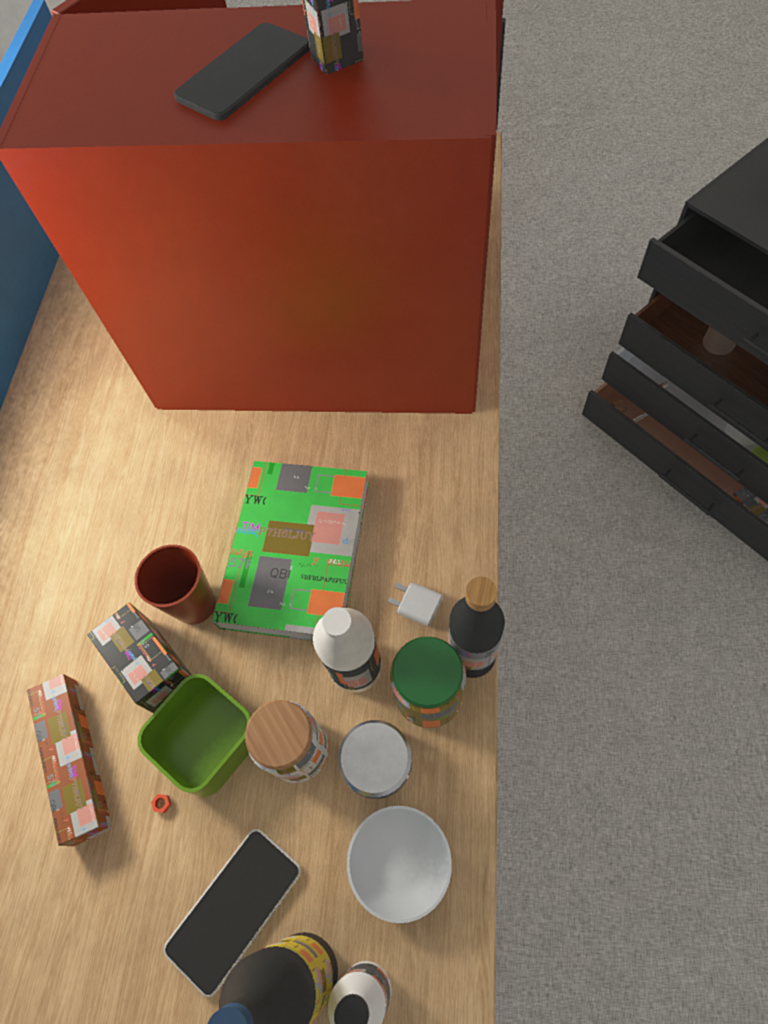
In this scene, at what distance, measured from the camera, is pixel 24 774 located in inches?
34.09

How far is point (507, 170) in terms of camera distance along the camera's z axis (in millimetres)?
2429

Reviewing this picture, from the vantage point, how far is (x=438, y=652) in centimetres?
77.8

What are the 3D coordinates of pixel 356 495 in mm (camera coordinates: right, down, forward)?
(-38, -23, 968)

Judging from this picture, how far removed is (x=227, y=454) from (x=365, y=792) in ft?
1.709

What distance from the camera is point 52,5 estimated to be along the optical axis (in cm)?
275.9

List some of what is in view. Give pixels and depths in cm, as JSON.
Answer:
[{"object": "bottle", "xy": [348, 649], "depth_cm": 75.4}, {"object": "box", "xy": [139, 657], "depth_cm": 84.5}]

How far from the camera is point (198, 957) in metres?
0.759

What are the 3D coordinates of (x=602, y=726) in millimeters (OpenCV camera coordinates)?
(493, 484, 1597)

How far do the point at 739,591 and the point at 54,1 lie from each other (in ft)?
10.590

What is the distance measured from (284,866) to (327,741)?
14.1cm

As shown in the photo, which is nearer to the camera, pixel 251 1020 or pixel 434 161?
pixel 251 1020

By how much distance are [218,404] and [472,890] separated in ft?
2.422

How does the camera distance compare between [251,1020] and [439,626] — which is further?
[439,626]

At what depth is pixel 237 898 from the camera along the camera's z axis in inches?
30.78

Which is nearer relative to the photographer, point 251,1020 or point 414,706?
point 251,1020

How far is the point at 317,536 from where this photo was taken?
0.945 metres

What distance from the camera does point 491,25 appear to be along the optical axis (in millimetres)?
730
